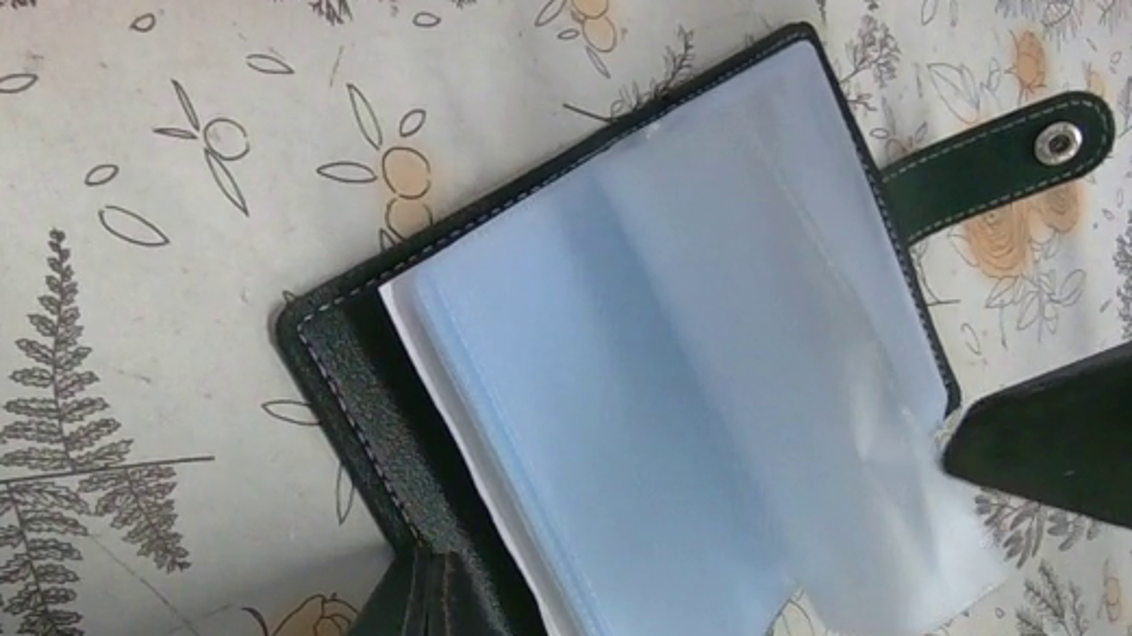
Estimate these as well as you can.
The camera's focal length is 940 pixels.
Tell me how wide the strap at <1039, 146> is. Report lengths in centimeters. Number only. 1.9
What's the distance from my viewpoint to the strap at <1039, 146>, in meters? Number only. 0.213
